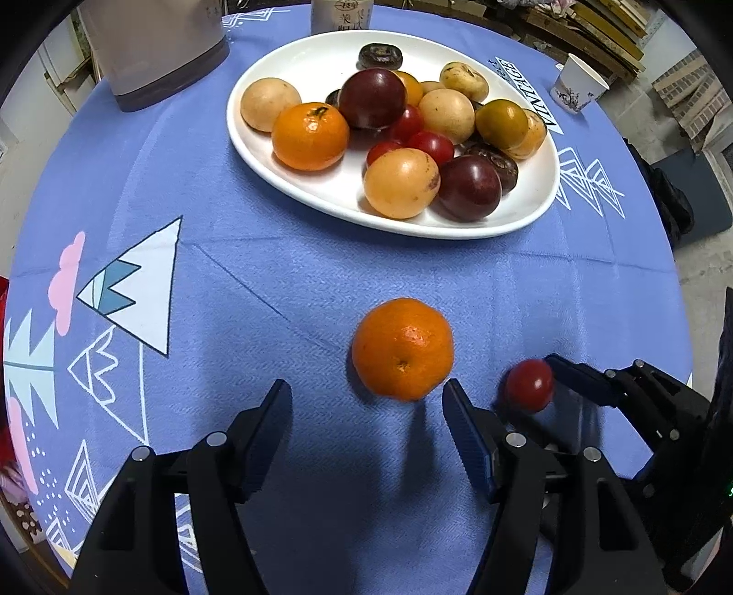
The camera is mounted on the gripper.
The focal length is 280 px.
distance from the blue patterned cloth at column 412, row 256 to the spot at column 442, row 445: 11.4cm
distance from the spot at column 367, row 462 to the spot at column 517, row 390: 9.3cm
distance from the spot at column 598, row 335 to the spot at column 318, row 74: 33.4cm
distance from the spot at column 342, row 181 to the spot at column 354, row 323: 8.9cm
